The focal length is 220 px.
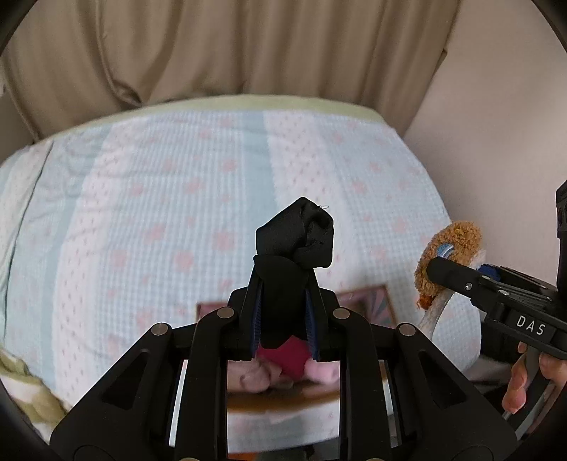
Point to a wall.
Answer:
[496,124]

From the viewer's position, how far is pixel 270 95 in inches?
30.62

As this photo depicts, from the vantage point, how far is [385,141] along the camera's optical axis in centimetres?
73.7

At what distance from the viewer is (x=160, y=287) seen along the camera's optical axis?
1.300 feet

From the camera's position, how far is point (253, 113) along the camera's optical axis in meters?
0.713

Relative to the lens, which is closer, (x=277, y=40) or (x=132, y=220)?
(x=132, y=220)

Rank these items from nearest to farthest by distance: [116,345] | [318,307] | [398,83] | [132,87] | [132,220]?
1. [318,307]
2. [116,345]
3. [132,220]
4. [132,87]
5. [398,83]

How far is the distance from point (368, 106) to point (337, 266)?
821 millimetres

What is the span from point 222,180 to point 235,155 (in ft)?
0.336

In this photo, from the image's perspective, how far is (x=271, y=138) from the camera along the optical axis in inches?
25.98

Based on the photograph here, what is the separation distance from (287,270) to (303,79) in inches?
34.48

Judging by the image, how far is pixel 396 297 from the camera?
1.490 feet

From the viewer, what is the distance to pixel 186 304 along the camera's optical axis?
390 millimetres

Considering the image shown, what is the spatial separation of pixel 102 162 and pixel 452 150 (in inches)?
50.65

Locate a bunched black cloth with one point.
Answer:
(296,245)

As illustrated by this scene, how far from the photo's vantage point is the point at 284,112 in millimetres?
737

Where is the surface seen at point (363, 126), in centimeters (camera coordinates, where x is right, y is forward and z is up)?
(32.0, 76.6, 37.1)

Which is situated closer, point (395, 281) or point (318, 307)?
point (318, 307)

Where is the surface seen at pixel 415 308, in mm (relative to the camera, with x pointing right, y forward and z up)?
(333, 444, -221)

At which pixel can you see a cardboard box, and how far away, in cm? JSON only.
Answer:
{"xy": [384, 305], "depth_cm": 35.0}
